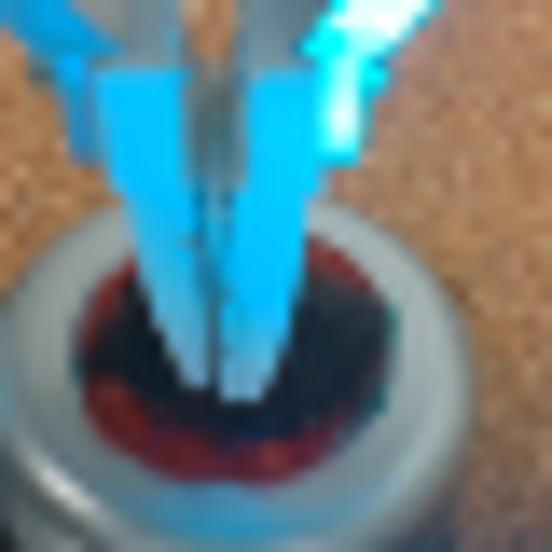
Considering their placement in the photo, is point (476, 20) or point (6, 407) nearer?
point (6, 407)

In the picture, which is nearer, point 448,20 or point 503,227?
point 503,227

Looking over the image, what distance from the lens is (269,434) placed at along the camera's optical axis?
0.179 metres

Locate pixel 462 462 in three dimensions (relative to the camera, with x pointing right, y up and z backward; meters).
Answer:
(0.024, -0.024, -0.189)

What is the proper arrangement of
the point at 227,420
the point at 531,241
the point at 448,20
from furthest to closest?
the point at 448,20
the point at 531,241
the point at 227,420

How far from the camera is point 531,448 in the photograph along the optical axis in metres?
0.228

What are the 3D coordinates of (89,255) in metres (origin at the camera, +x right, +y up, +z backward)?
(-0.025, 0.003, -0.194)

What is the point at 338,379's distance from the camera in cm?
18.4

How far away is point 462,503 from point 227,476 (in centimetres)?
5.7

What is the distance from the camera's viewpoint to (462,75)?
28.3 cm

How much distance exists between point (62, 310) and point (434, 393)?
5.0 cm

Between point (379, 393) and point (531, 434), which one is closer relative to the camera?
point (379, 393)

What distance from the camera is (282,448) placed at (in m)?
0.179

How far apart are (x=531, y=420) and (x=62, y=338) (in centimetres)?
8.3

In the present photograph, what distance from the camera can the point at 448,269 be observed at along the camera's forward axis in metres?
0.251

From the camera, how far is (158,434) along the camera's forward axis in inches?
7.02

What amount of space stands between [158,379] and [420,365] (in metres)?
0.035

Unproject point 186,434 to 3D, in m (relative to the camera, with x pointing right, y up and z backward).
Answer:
(-0.011, -0.020, -0.178)

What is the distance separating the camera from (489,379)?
23.6cm

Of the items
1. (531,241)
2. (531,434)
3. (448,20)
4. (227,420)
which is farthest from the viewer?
(448,20)

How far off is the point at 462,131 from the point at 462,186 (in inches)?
0.56

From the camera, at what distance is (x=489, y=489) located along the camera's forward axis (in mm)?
223
